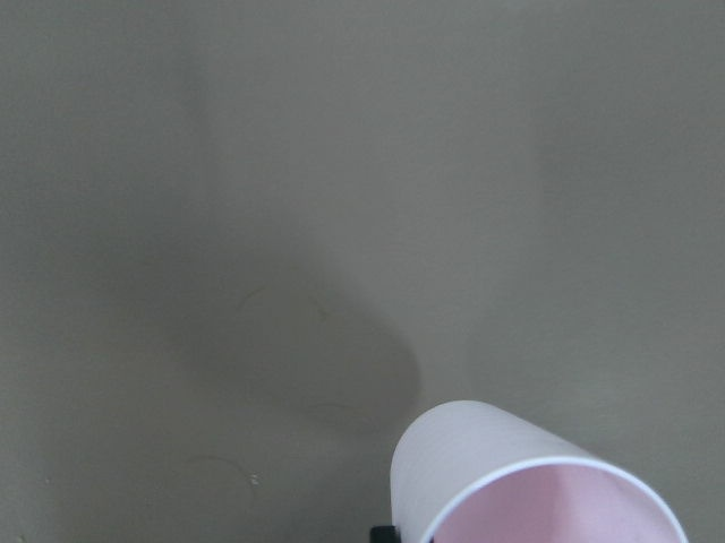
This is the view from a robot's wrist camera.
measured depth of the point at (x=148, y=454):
10 inches.
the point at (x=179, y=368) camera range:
10 inches.
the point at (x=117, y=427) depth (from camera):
10 inches.
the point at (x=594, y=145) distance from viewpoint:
10 inches.
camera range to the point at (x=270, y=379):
10 inches.
